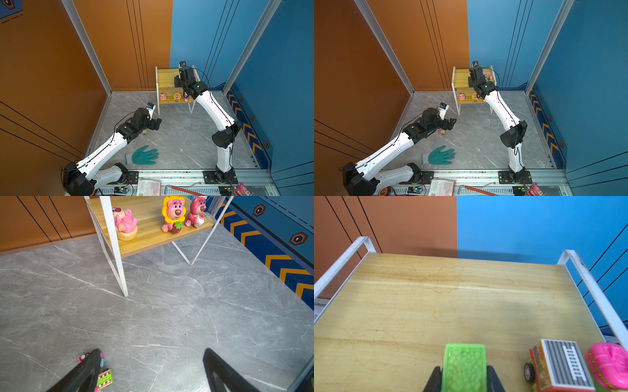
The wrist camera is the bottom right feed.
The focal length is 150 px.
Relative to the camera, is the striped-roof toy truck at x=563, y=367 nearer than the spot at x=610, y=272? yes
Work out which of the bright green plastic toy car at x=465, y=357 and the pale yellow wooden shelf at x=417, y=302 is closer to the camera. the bright green plastic toy car
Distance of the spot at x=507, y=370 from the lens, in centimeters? 13.4 cm
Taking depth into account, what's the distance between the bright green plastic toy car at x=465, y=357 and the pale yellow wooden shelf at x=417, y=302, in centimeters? 10.2 cm
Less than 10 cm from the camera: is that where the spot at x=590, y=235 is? no
